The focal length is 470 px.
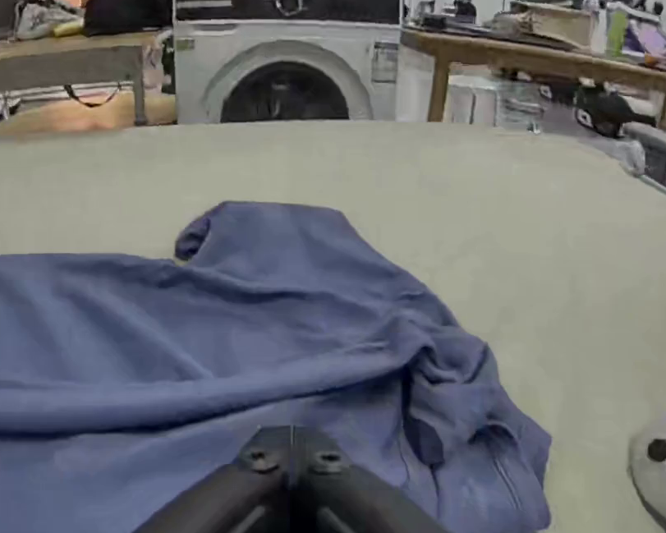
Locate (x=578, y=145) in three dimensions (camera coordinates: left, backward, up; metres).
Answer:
(-0.519, -0.876, 0.241)

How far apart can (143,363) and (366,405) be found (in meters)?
0.14

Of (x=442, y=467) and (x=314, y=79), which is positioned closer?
(x=442, y=467)

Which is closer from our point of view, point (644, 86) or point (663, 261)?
point (663, 261)

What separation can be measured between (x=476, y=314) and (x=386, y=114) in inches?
37.57

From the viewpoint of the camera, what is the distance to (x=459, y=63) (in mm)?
1134

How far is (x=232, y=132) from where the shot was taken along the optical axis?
0.80 meters

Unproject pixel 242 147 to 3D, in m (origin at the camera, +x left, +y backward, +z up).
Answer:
(0.143, -0.716, 0.189)

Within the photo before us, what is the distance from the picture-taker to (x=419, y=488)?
21.9 centimetres

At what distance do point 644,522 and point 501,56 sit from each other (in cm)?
117.2

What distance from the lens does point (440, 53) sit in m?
1.11

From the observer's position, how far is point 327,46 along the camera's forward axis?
1079mm

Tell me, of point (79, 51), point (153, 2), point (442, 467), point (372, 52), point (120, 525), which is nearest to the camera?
point (120, 525)

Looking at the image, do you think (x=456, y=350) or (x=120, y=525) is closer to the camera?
(x=120, y=525)

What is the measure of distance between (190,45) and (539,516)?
3.802 feet

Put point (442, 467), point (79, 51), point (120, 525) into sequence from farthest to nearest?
point (79, 51) → point (442, 467) → point (120, 525)

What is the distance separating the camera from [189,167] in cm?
62.1

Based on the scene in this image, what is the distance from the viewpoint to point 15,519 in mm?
175

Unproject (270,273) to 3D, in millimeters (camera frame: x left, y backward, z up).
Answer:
(47, -351, -6)

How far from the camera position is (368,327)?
31.4 centimetres

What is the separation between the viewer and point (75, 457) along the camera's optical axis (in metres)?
0.21

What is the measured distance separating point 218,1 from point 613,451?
1158 mm

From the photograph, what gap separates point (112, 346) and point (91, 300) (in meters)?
0.05
